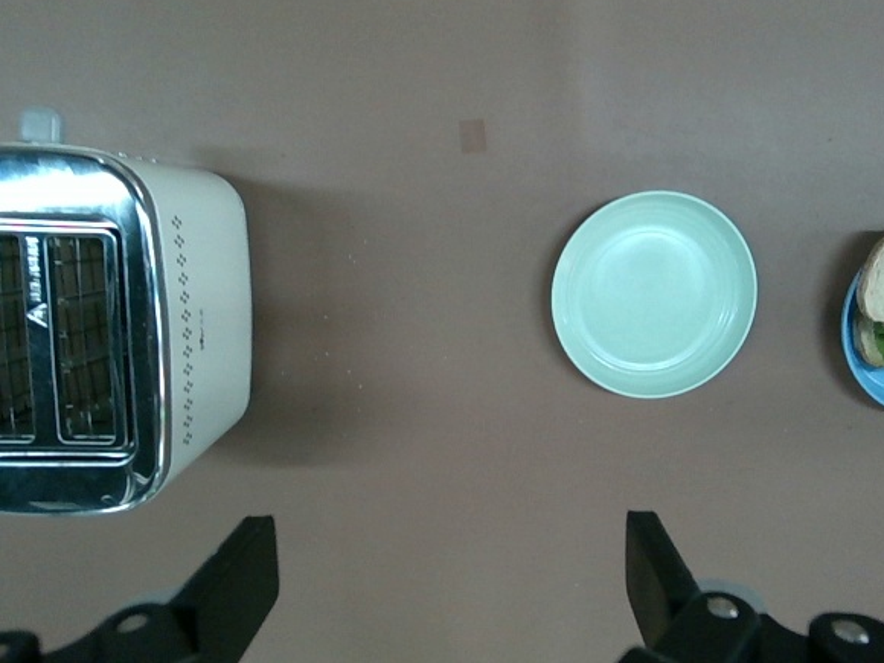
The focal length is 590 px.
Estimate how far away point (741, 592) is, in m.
0.639
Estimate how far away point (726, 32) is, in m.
0.553
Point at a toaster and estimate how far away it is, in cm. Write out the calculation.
Pixel: (127, 265)
Opposite edges: (125, 157), (125, 508)
Size in pixels = 508 − 157 = 351 px
Physical size ≈ 23.9 cm
Depth = focal length × physical size ÷ size in pixels = 590 × 23.9 ÷ 351 = 40.2 cm
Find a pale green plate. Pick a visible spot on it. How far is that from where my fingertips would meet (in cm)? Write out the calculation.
Where the fingertips would meet: pixel (455, 527), depth ≈ 16.4 cm
Pale green plate: pixel (656, 285), depth ≈ 57.7 cm
Forward = object depth − fingertip depth = 57.7 − 16.4 = 41.3 cm
Right of the fingertips ≈ 17.0 cm
Down from the fingertips ≈ -8.0 cm
Distance = √(forward² + right² + down²) = √(41.3² + 17.0² + (-8.0)²) = 45.4 cm
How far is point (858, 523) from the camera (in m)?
0.634
